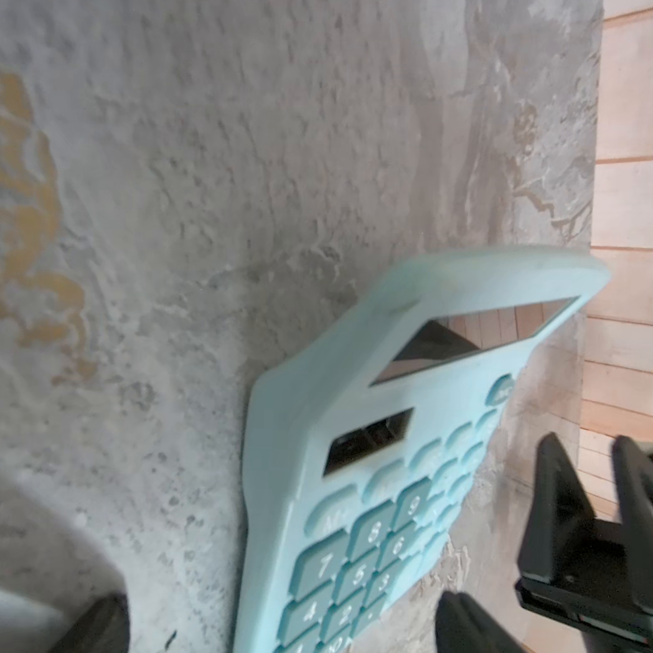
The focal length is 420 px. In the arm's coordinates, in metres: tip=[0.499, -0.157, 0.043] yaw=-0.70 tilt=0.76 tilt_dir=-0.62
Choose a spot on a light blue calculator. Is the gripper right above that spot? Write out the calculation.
Light blue calculator: pixel (373, 417)
Spot straight below the gripper: (259, 587)
Error right in the image ≈ 0.027 m
Error up in the image ≈ 0.038 m
Image right, in the arm's axes = (cos(yaw), sin(yaw)) = (cos(-0.70), sin(-0.70)) = (0.765, -0.644)
Image up, in the arm's axes = (-sin(yaw), cos(yaw)) = (0.644, 0.765)
Move = error right × image right + error up × image up = 0.027 × (0.765, -0.644) + 0.038 × (0.644, 0.765) = (0.045, 0.012) m
New position = tip + move = (0.499, -0.157) + (0.045, 0.012) = (0.544, -0.145) m
Distance to move = √(0.045² + 0.012²) = 0.047 m
Lined up (within 0.02 m)? 0.047 ≥ 0.02, so no
